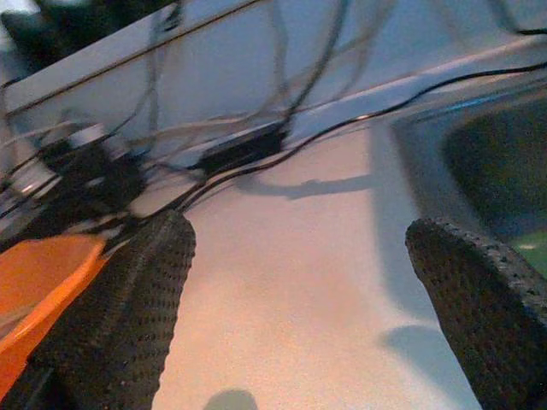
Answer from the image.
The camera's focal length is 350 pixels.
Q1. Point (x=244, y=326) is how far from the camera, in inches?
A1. Looks like 8.2 inches.

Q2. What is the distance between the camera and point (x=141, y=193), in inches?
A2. The camera is 22.1 inches from point (x=141, y=193).

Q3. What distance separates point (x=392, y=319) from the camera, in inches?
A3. About 6.8 inches.

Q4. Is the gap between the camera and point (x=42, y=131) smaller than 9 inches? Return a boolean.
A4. False

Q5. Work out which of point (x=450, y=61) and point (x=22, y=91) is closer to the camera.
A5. Point (x=450, y=61) is the nearer one.

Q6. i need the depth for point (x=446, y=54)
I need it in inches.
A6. The depth is 17.0 inches.

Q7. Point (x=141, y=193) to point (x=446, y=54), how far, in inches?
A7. The distance is about 19.3 inches.

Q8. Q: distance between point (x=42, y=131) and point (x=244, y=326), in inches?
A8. They're about 21.5 inches apart.

